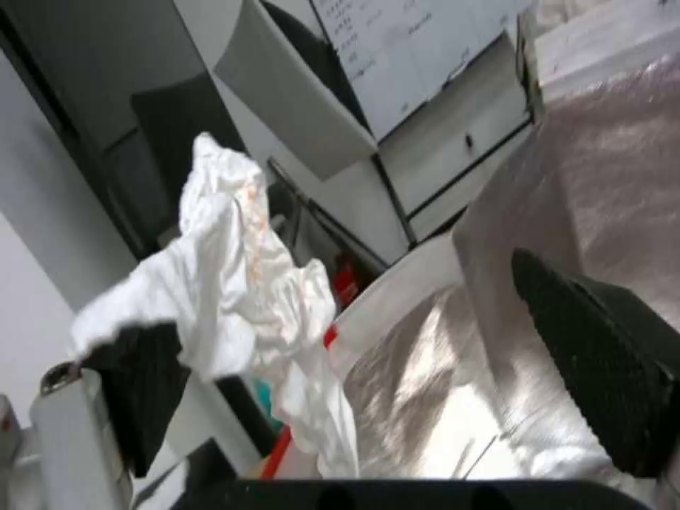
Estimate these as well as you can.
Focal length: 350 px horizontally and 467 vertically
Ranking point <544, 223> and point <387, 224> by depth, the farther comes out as point <387, 224>.
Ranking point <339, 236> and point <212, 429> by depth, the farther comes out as point <339, 236>.
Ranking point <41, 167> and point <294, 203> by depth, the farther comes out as point <294, 203>.
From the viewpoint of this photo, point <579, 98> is nine inches away.
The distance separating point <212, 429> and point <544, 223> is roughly thirty-three inches.
